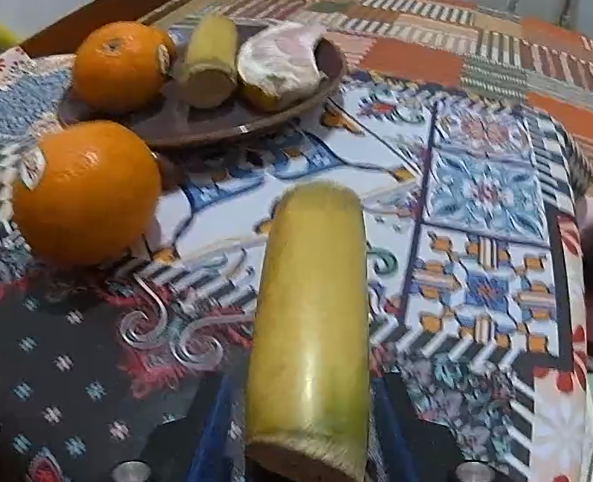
1. The spot at 21,27: how much farther than the spot at 192,470?
Roughly 118.6 cm
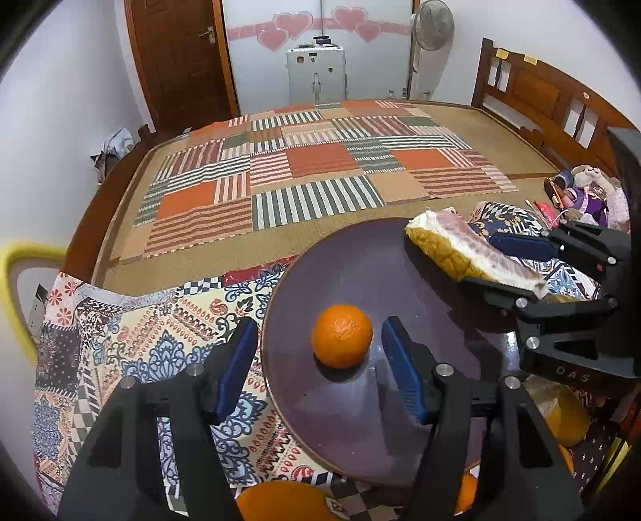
2. The spot at 227,63: how much farther than the spot at 273,436?
Roughly 110.6 cm
